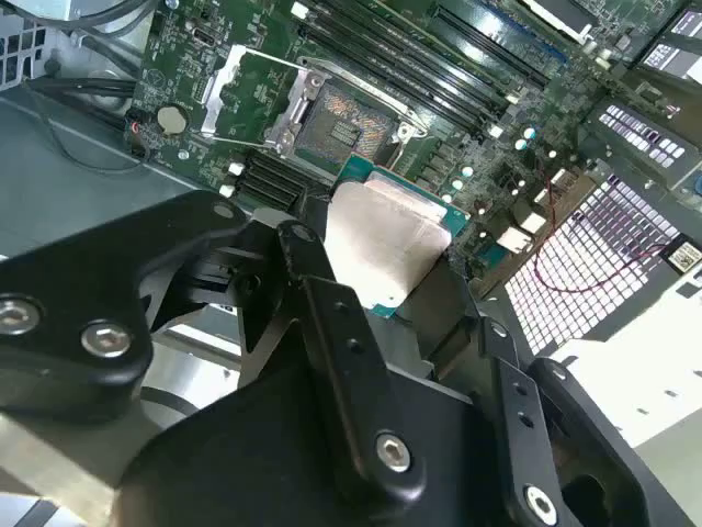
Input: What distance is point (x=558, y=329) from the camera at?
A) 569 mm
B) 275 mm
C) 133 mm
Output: B
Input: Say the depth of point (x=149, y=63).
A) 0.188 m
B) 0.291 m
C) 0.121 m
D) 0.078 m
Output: B
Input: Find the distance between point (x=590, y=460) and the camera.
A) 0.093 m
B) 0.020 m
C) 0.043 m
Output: A
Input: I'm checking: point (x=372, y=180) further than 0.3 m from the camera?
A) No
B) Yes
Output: A
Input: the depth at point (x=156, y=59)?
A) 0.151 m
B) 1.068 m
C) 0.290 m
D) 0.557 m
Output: C
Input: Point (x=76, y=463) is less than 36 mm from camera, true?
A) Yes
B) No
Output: B
